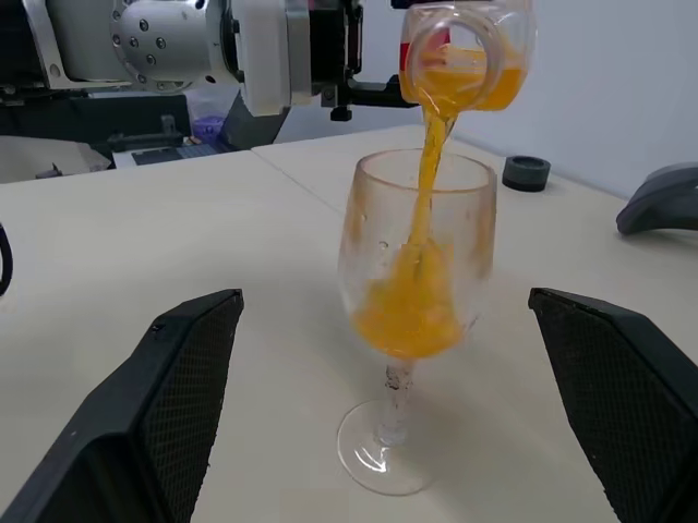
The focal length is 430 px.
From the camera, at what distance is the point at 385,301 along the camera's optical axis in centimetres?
18.7

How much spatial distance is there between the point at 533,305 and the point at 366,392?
20.7cm

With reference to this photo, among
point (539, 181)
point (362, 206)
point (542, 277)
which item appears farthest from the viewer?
point (539, 181)

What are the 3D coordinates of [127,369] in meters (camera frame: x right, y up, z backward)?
(-0.033, -0.017, -0.065)

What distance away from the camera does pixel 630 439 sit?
0.222ft

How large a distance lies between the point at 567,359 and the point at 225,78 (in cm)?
23.4

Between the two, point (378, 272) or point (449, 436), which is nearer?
point (378, 272)

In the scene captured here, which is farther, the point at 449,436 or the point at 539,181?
the point at 539,181

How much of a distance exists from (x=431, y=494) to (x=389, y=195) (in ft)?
0.57

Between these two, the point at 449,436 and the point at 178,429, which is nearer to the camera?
the point at 178,429

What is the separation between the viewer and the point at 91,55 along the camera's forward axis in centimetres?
24.2

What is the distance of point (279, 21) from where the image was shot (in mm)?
187

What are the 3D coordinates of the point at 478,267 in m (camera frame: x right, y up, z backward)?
(0.059, -0.003, -0.185)

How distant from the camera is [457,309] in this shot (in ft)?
0.62

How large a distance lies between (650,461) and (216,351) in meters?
0.07

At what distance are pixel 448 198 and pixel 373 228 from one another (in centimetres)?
3.3

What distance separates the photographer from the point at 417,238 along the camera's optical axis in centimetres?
17.0

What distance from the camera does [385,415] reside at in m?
0.27

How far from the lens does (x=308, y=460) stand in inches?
9.81

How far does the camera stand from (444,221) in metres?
0.17

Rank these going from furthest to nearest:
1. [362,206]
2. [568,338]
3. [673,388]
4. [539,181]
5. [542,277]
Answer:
[539,181] → [542,277] → [362,206] → [568,338] → [673,388]

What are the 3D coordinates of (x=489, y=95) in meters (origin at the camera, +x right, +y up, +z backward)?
(0.061, 0.068, -0.176)
